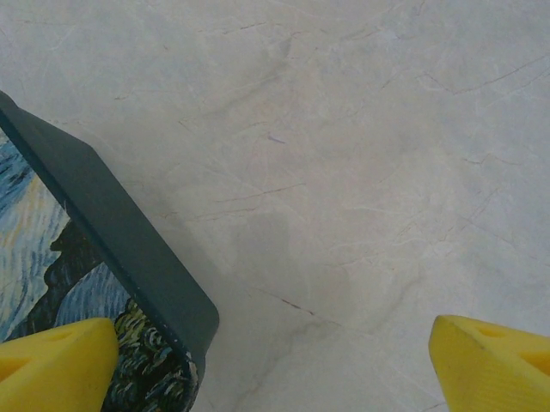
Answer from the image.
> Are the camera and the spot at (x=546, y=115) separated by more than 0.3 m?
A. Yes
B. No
B
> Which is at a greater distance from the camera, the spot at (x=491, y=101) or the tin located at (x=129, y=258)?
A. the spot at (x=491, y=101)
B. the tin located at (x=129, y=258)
A
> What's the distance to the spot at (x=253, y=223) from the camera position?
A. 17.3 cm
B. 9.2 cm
A
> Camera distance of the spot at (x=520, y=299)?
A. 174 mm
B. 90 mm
A
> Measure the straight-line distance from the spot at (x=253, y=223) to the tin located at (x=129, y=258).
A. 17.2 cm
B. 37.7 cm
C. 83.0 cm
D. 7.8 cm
D
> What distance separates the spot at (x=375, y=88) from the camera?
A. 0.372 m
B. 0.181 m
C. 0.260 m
B
